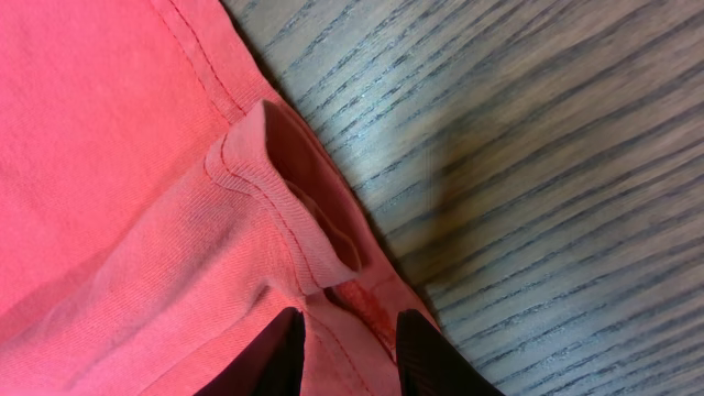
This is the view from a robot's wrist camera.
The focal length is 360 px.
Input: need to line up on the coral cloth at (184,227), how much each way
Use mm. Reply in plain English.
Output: 46mm to the left and 22mm up to line up with the coral cloth.
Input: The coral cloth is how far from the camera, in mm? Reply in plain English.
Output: The camera is 99mm from the coral cloth.
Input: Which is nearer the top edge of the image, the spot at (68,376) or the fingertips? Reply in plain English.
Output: The fingertips are closer to the top edge than the spot at (68,376).
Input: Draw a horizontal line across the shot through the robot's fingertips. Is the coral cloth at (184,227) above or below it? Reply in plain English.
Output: In the shot, the coral cloth at (184,227) is above the robot's fingertips.
